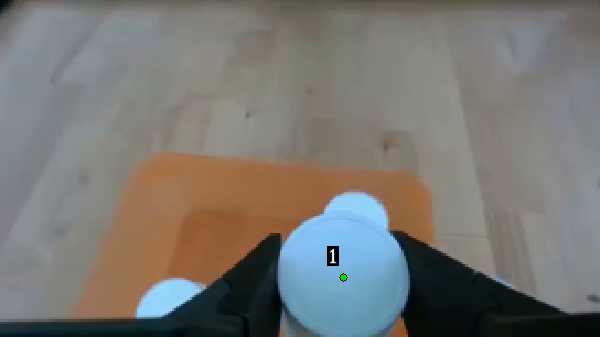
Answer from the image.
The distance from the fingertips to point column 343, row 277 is 2.4 cm.
